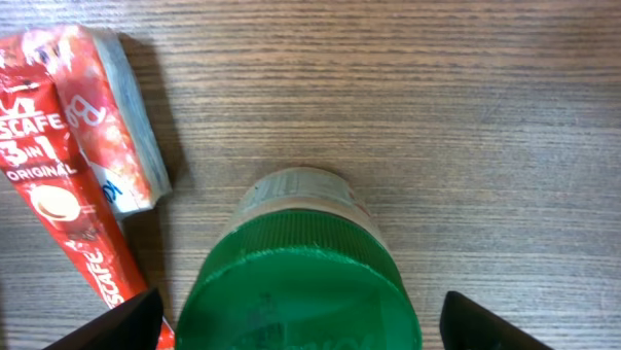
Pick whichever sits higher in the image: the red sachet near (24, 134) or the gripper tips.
The red sachet near (24, 134).
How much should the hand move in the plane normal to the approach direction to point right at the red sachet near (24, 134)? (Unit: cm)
9.6 cm left / 3.9 cm up.
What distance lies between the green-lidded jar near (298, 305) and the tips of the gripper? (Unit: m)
0.014 m.
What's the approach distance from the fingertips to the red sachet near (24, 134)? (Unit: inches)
1.5 in.
